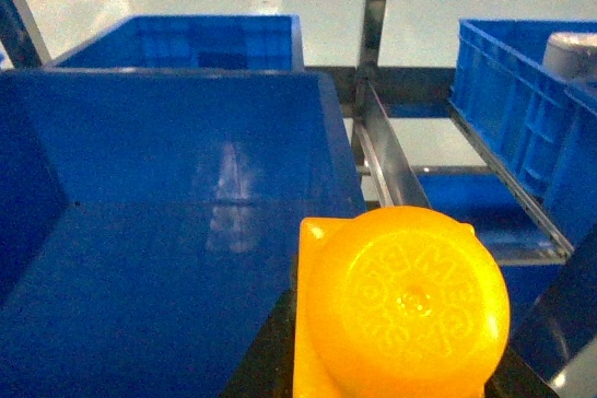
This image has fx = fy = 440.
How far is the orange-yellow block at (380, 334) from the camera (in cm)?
6.6
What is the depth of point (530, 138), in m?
0.620
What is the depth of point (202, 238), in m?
0.507
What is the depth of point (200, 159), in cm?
53.0
